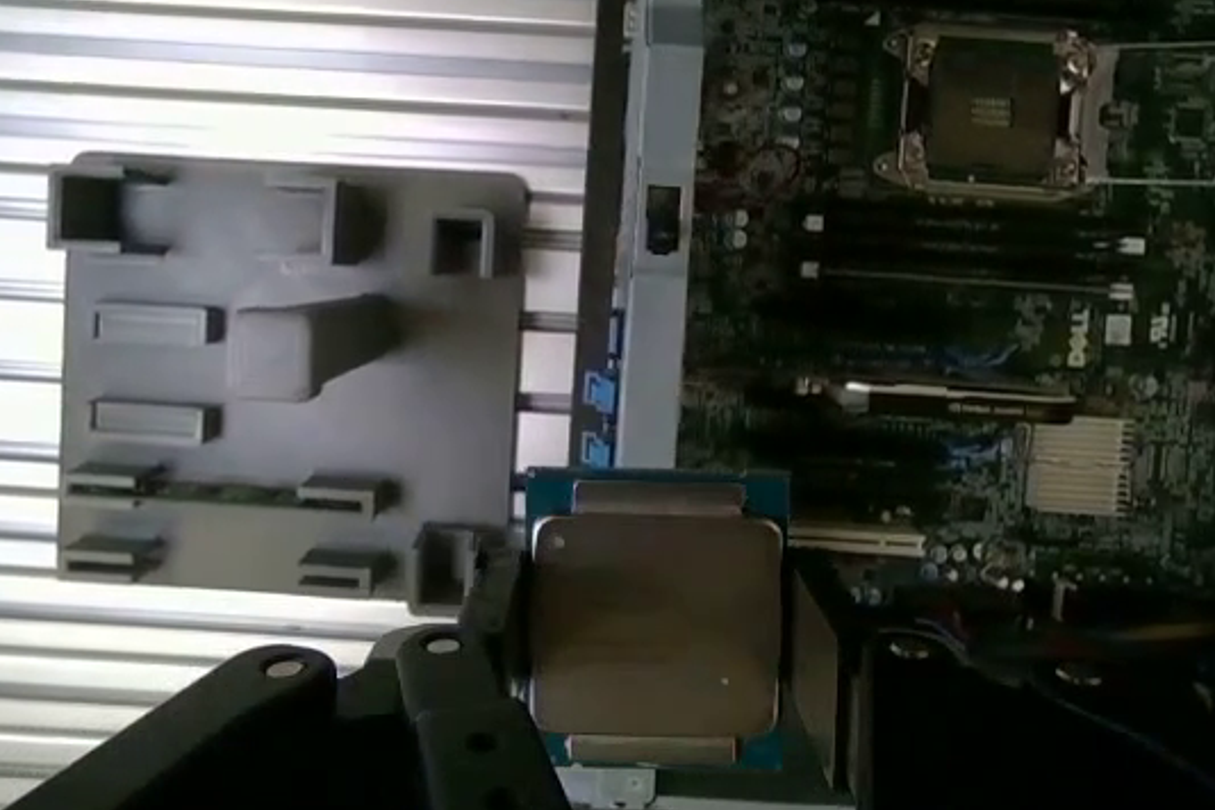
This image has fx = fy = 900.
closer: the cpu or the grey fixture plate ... the cpu
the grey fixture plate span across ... 22 centimetres
